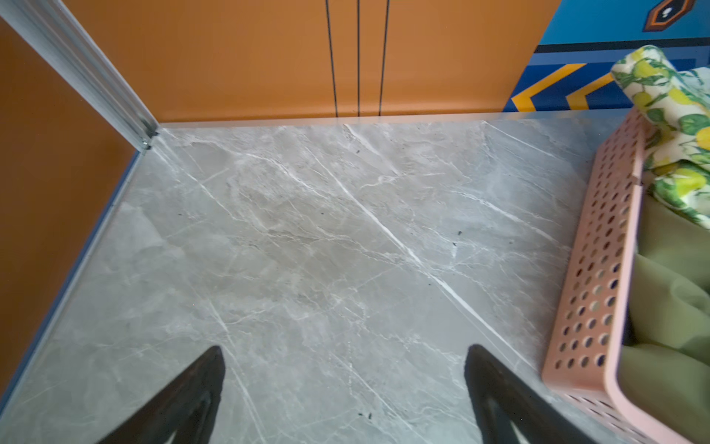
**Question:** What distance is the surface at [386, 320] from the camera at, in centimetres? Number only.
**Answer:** 25.2

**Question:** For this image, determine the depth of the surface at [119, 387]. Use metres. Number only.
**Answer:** 0.236

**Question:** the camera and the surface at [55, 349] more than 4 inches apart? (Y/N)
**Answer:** Y.

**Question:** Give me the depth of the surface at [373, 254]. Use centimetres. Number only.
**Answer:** 28.6

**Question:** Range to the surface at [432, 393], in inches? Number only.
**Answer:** 8.7

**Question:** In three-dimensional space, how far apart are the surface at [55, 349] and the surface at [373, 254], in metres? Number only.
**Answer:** 0.343

